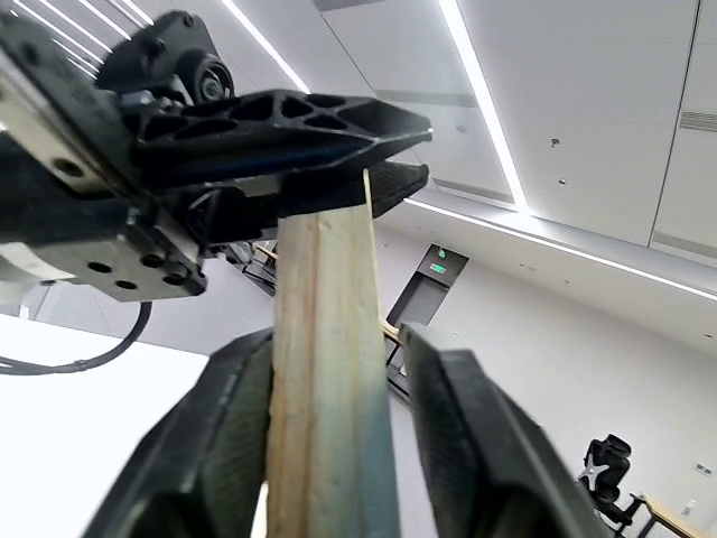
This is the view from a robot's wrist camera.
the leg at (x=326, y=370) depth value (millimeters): 86
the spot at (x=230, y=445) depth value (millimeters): 61
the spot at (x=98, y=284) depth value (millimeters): 112
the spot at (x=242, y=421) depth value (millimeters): 66
